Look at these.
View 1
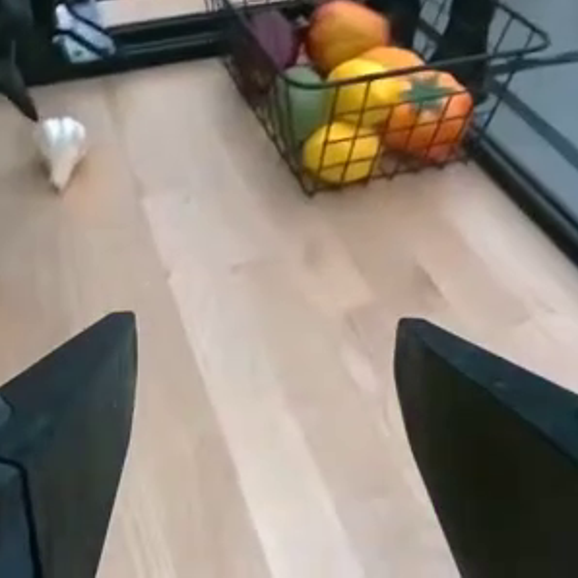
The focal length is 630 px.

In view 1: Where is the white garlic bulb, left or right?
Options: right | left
left
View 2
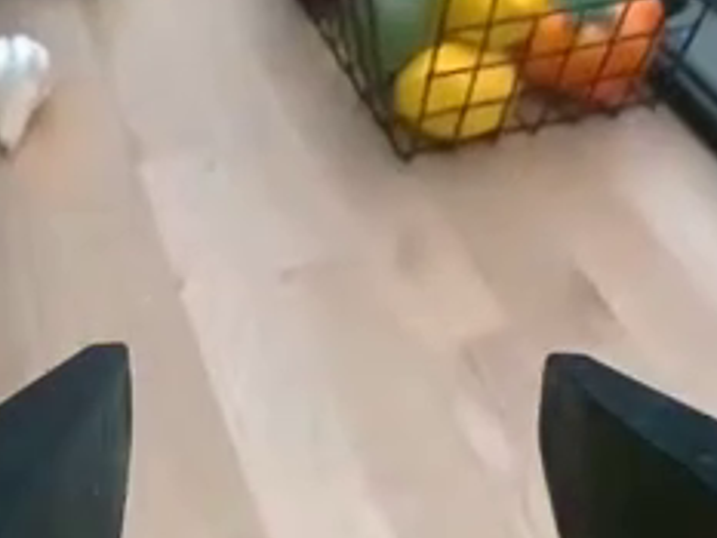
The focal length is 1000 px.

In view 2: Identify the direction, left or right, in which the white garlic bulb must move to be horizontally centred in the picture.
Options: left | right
right
